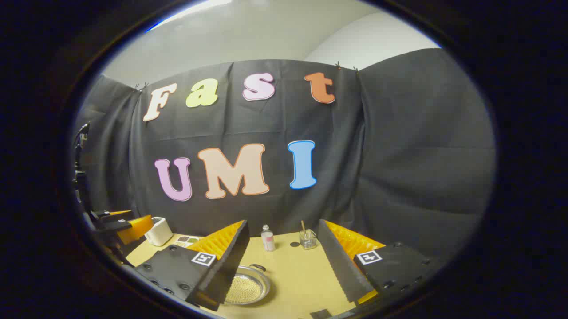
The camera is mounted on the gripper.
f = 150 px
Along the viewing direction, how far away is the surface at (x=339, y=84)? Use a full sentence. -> The surface at (x=339, y=84) lies at roughly 851 mm from the camera.
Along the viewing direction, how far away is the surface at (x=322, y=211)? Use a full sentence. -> The surface at (x=322, y=211) lies at roughly 910 mm from the camera.
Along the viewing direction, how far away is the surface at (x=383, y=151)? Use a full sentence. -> The surface at (x=383, y=151) lies at roughly 729 mm from the camera.
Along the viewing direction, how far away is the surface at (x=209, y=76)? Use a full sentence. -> The surface at (x=209, y=76) lies at roughly 663 mm from the camera.
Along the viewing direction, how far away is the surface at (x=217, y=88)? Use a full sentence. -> The surface at (x=217, y=88) lies at roughly 688 mm from the camera.
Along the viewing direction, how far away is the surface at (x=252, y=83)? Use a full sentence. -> The surface at (x=252, y=83) lies at roughly 731 mm from the camera.
